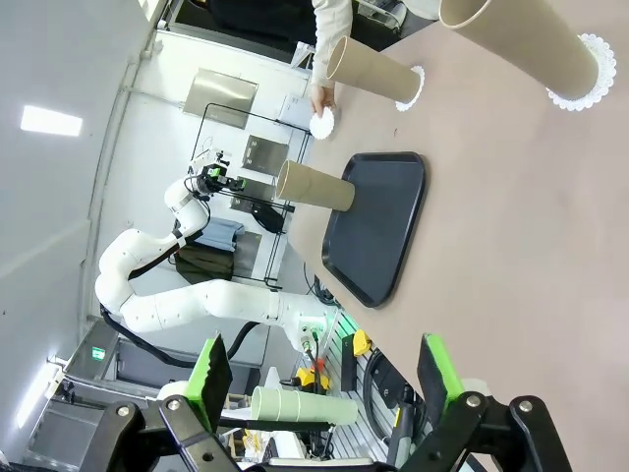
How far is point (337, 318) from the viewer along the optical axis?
1033 millimetres

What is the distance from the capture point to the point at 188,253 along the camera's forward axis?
13.233ft

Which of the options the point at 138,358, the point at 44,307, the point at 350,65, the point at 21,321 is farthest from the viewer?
the point at 138,358

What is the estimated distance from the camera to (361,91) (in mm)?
860

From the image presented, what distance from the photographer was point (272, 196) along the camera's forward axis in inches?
175.55

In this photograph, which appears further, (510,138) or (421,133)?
(421,133)

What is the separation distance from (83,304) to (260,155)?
9.860ft

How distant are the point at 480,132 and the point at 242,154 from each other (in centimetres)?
411.8

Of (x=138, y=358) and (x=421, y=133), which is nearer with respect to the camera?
(x=421, y=133)

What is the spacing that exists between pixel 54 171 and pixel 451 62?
3472 millimetres

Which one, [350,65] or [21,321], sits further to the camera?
[21,321]

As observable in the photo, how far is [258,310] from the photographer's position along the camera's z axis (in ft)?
3.38

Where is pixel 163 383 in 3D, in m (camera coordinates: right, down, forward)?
(-2.245, 1.986, 4.681)

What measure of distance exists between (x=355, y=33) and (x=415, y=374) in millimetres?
2359

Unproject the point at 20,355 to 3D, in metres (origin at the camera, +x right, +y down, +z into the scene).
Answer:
(-2.827, 1.017, 2.452)

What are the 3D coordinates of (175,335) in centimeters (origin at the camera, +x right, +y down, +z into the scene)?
(-183.2, 113.0, 431.9)

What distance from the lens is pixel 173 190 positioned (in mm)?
1117

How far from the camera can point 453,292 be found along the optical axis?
41.4 cm

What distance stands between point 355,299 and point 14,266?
10.218 feet

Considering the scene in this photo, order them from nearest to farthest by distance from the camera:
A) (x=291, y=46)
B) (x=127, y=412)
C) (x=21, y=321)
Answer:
(x=127, y=412) < (x=21, y=321) < (x=291, y=46)

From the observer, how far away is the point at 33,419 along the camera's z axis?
2648 mm

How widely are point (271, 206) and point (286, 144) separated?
0.81 metres

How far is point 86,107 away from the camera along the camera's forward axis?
2.91 metres
